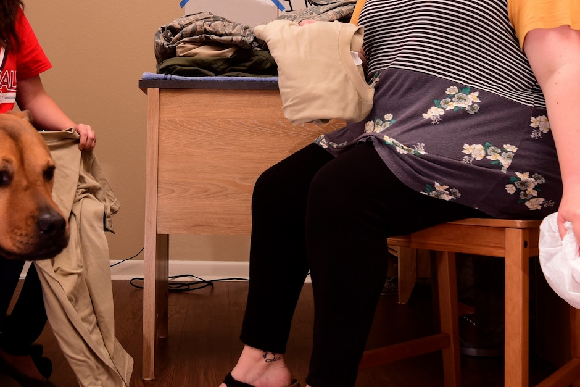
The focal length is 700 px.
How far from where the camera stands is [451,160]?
1.31 metres

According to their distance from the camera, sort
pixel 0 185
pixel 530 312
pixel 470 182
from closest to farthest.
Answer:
pixel 0 185 < pixel 470 182 < pixel 530 312

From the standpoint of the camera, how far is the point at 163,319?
2.39 meters

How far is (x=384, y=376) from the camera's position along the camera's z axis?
2.07 meters

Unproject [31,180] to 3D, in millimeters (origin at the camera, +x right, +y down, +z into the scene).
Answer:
(-419, -21, 1105)

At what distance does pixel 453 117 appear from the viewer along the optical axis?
1.33 metres

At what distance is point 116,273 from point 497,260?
6.84 feet

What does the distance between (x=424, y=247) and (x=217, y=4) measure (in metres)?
1.25

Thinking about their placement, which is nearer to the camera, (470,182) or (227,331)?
(470,182)

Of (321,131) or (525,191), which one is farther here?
(321,131)

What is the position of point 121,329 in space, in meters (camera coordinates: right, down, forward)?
(-0.63, 0.50, 2.56)

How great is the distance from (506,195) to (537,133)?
5.2 inches

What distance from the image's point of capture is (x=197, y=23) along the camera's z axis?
1.92 metres

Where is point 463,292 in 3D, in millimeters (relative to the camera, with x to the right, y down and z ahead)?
(620, 356, 2591)

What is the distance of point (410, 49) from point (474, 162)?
10.5 inches

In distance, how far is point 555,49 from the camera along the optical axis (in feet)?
4.09

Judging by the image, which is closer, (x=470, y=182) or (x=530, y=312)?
(x=470, y=182)

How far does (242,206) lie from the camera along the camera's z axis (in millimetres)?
1936

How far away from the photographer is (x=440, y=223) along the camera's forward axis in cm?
138

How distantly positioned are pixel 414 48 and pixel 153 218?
0.89 m

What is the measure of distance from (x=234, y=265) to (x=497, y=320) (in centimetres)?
170

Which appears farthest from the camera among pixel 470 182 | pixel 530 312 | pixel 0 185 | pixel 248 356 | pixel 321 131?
pixel 530 312

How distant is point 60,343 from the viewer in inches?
61.2
